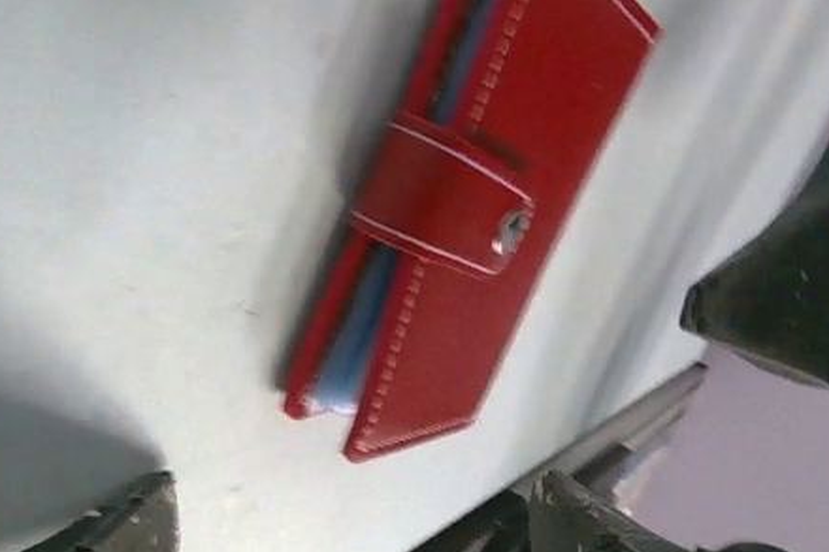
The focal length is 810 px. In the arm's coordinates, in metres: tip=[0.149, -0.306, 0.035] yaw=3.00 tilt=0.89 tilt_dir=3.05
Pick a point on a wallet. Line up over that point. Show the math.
Wallet: at (541, 31)
Spot straight below the gripper: (240, 423)
Error right in the image ~ 0.071 m
Error up in the image ~ 0.058 m
Image right, in the arm's axes = (cos(yaw), sin(yaw)) = (cos(3.00), sin(3.00)) = (-0.990, 0.141)
Image up, in the arm's axes = (-sin(yaw), cos(yaw)) = (-0.141, -0.990)
Move = error right * image right + error up * image up = 0.071 * (-0.990, 0.141) + 0.058 * (-0.141, -0.990) = (-0.078, -0.047) m
New position = tip + move = (0.149, -0.306) + (-0.078, -0.047) = (0.071, -0.353) m
Distance to move = sqrt((-0.078)**2 + (-0.047)**2) = 0.091 m
Lined up before moving (within 0.02 m)? 0.091 >= 0.02, so no
